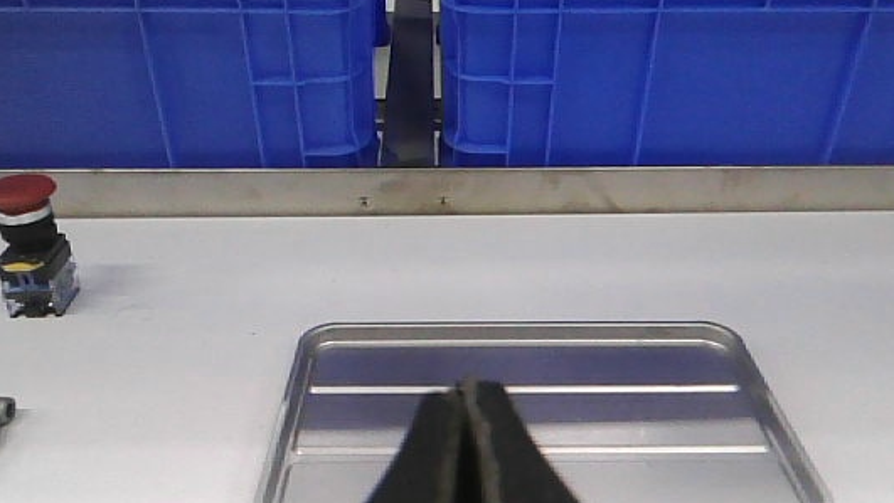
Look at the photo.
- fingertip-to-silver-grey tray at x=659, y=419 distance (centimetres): 30.5
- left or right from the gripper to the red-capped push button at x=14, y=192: left
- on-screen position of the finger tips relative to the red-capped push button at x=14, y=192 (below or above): below
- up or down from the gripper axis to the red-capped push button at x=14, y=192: down
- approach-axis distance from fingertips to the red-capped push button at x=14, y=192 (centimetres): 33.2
